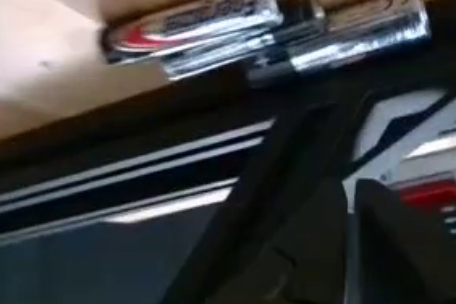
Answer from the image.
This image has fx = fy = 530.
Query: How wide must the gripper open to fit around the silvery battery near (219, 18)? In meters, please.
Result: 0.011 m
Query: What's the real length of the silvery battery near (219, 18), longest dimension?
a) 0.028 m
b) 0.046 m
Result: b
